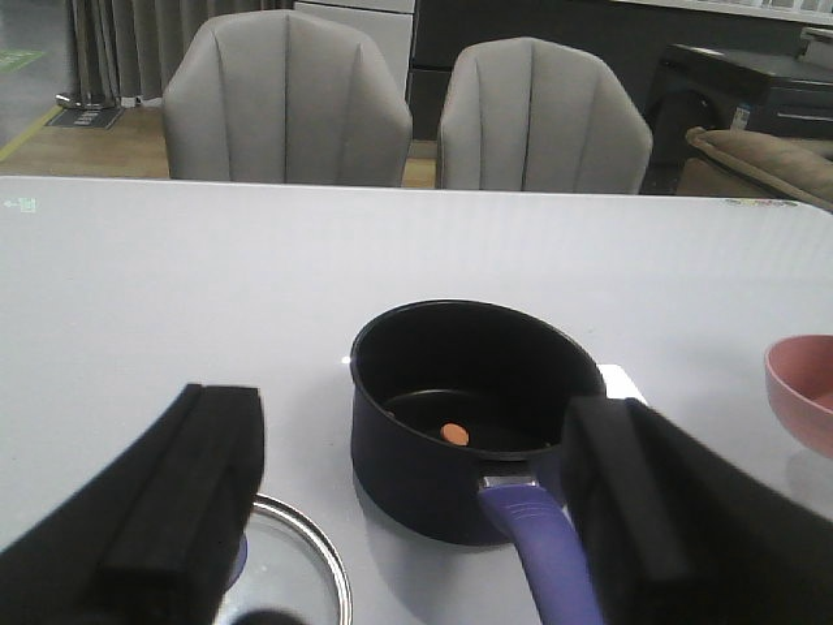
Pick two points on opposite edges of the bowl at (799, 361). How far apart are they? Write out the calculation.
Physical size ~ 8.0 cm
Edge pixels: (799, 336), (799, 440)
Apparent size = 440 - 336 = 104 px
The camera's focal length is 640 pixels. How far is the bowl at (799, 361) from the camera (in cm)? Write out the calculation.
Distance from the camera = focal length * physical size / apparent size = 640 * 8.0 / 104 = 49.2 cm
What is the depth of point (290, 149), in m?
1.223
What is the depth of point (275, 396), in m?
0.509
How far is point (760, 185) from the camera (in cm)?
152.7
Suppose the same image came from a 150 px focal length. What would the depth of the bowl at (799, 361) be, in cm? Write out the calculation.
Distance from the camera = focal length * physical size / apparent size = 150 * 8.0 / 104 = 11.5 cm
